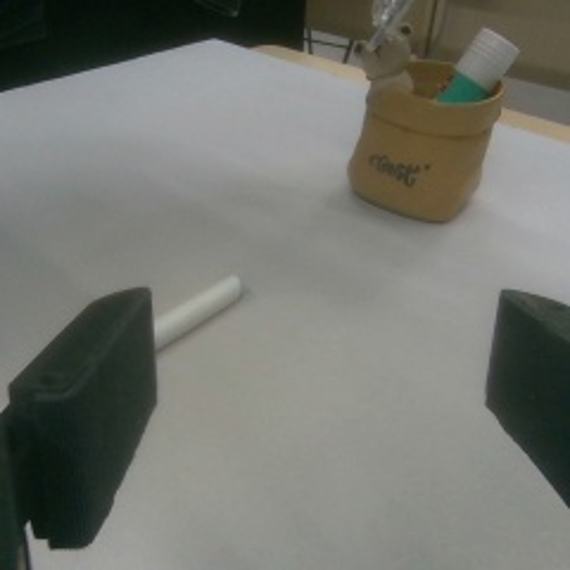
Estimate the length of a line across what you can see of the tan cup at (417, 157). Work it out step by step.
Real span ≈ 9.9 cm
Opposite edges: (401, 212), (446, 64)
Span in pixels = √((446 − 401)² + (212 − 64)²) = 155 px
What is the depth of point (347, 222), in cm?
32.5
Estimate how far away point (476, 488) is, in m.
0.187
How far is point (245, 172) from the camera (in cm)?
37.7
